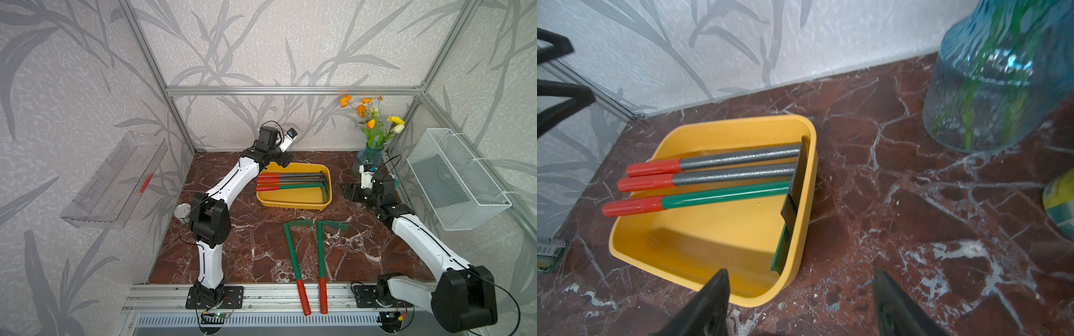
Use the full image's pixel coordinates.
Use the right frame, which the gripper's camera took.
Seen from the wrist camera, the box at pixel 633,255 is offset from the fingertips by 27 centimeters left.
